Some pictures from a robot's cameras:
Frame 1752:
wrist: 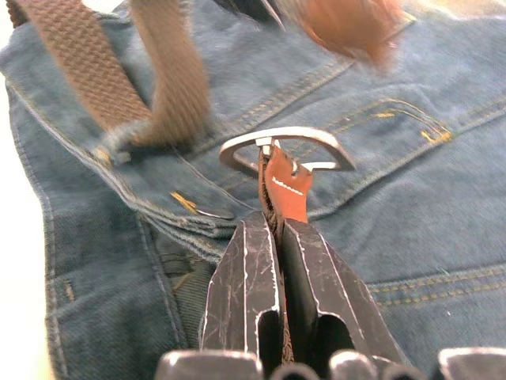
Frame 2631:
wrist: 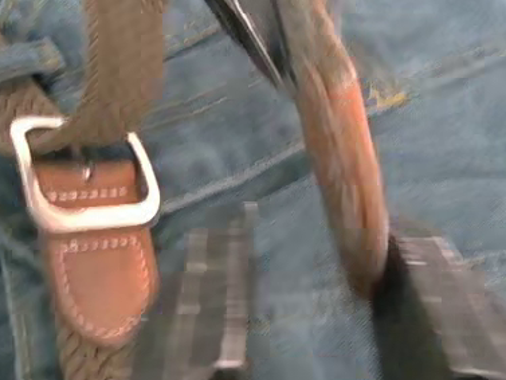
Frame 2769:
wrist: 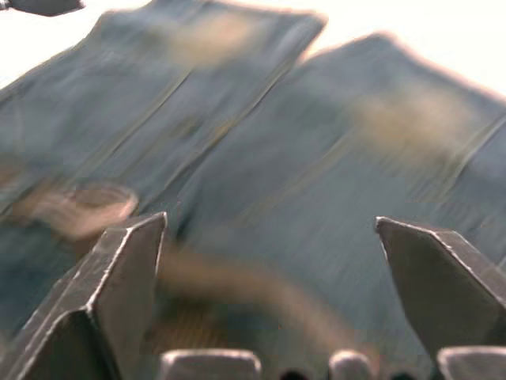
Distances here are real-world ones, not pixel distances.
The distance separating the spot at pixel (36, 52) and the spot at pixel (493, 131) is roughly 20.5 in.
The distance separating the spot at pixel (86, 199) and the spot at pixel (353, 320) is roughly 7.7 in.
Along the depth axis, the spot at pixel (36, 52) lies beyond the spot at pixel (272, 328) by 7.9 in.
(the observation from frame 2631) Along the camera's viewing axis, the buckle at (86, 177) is 6.3 in out.
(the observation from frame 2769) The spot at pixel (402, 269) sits 3.6 in from the camera.
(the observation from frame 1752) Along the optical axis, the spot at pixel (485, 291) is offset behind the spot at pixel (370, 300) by 3.1 in.
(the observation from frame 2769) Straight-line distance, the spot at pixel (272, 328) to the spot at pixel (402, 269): 4.1 in.
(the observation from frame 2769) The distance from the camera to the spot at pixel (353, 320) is 7.2 in.
